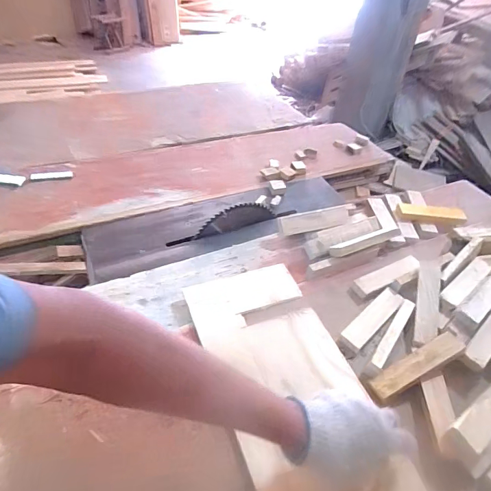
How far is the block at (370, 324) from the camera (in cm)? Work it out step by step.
Opposite edges: (398, 293), (343, 349)
Actual span ≈ 13.1 cm
Span in pixels = √((398 - 343)² + (349 - 293)²) = 78 px
Focal length ≈ 380 px
Depth = focal length · actual span / span in pixels = 380 · 13.1 / 78 = 63.8 cm
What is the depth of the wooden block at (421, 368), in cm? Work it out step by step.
Opposite edges: (370, 396), (459, 338)
Actual span ≈ 15.6 cm
Span in pixels = √((459 - 370)² + (396 - 338)²) = 106 px
Depth = focal length · actual span / span in pixels = 380 · 15.6 / 106 = 55.9 cm
